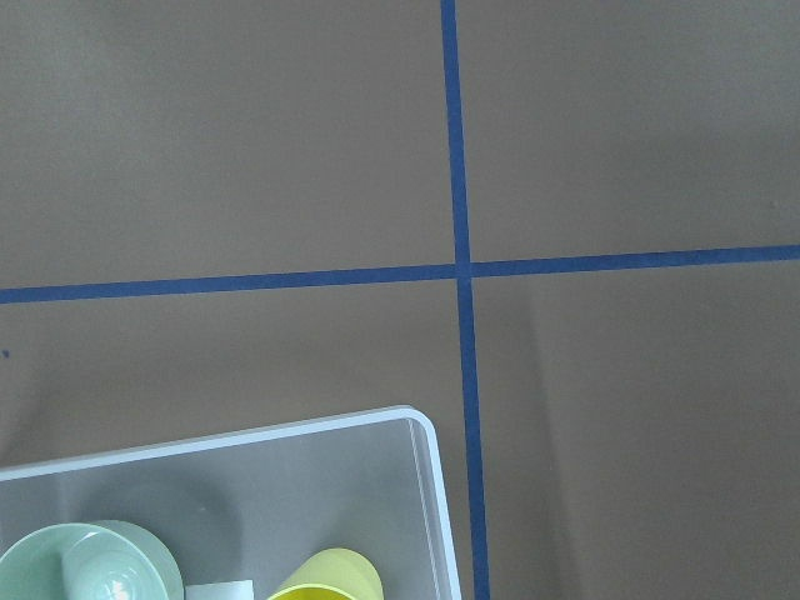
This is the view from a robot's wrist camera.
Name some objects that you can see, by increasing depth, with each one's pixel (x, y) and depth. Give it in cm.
- gray plastic bin: [254, 505]; 38.8 cm
- light green cup: [100, 560]; 39.0 cm

